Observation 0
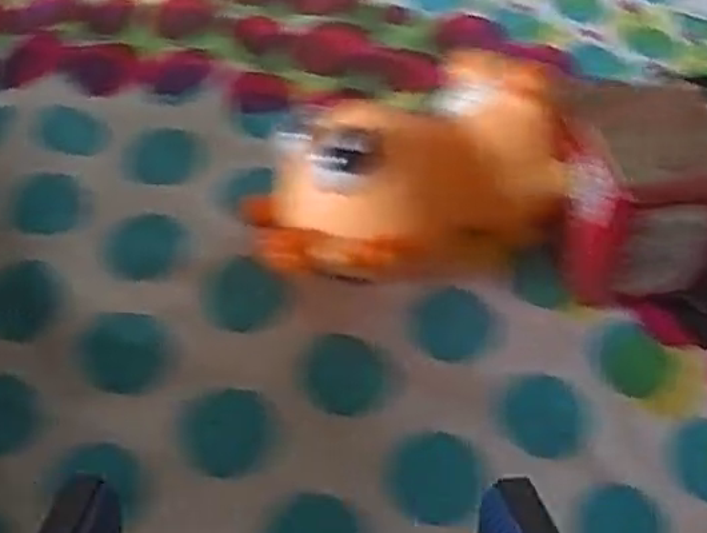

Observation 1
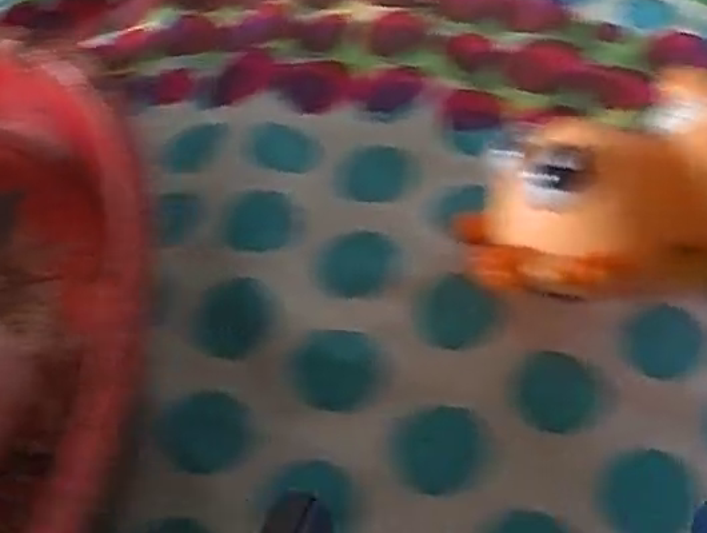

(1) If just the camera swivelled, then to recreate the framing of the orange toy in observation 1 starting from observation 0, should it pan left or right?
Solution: left
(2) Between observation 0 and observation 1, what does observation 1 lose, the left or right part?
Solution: right
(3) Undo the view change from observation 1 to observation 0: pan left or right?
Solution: left
